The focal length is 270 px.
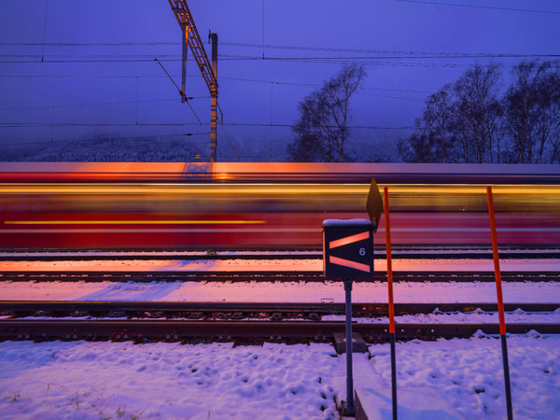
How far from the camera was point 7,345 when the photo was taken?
3.53 meters

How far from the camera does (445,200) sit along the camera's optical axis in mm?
8266

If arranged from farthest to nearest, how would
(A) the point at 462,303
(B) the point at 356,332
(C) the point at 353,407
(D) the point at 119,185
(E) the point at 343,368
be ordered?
(D) the point at 119,185
(A) the point at 462,303
(B) the point at 356,332
(E) the point at 343,368
(C) the point at 353,407

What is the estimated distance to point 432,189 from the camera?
8.26m

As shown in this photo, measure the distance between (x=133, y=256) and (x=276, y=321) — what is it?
7.15m

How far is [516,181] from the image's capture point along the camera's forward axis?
8.20 meters

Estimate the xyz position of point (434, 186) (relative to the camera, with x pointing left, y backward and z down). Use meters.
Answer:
(-4.65, -8.24, -0.72)

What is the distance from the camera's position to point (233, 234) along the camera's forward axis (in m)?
8.35

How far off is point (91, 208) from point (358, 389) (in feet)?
28.9

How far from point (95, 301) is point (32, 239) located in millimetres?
5261

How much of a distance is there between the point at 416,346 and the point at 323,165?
223 inches

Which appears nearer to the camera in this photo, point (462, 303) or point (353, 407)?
point (353, 407)

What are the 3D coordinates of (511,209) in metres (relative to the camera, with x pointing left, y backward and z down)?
(-7.03, -8.29, -0.01)

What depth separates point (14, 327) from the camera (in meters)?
3.82

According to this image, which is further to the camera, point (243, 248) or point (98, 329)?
point (243, 248)

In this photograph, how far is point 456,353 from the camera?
3.26 meters

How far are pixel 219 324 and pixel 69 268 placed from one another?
643cm

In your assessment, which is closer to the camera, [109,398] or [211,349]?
[109,398]

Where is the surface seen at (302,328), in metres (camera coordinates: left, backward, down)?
(-0.31, -3.77, 1.62)

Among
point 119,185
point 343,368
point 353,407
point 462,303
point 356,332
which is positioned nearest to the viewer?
point 353,407

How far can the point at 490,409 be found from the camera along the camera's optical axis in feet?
7.75

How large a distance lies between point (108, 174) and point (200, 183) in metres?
2.70

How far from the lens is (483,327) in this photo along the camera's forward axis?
3.75 m
